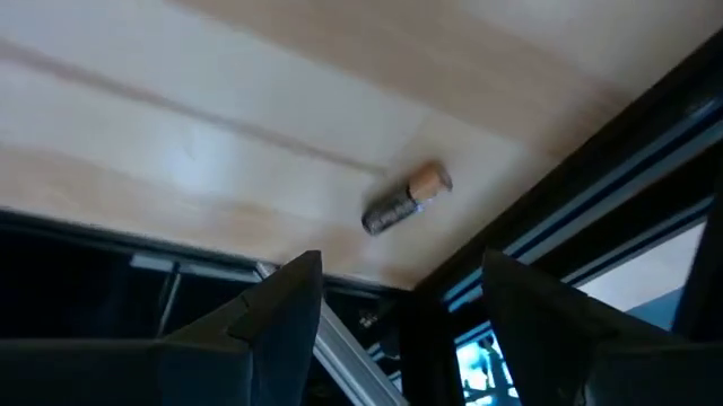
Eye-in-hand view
Operator: Say how far the spot at pixel (314, 125) is from the spot at pixel (330, 336). Answer in cm. Roughly is fine.
Robot: around 13 cm
Operator: depth from camera for the spot at pixel (519, 371)
Answer in cm. Roughly is fine.
Robot: around 9 cm
Operator: What depth does the camera see the spot at pixel (313, 212) at in cm? Roughly is fine.
Robot: around 20 cm
Operator: What depth does the camera see the spot at pixel (330, 336) at in cm? Roughly is fine.
Robot: around 22 cm
Operator: Which of the spot at pixel (526, 214) and the spot at pixel (314, 125) is at the greater distance from the camera?
Robot: the spot at pixel (526, 214)
Operator: Pick the farther one: the spot at pixel (515, 187) or the spot at pixel (397, 344).
Robot: the spot at pixel (397, 344)
Operator: Estimate how far the spot at pixel (526, 214) lies from the spot at pixel (519, 371) in the physical scene. Answer in cm. Roughly is fine.
Robot: around 12 cm
Operator: How far does the spot at pixel (313, 212) sit from the spot at pixel (515, 187) in cm? Roughly is fine.
Robot: around 10 cm
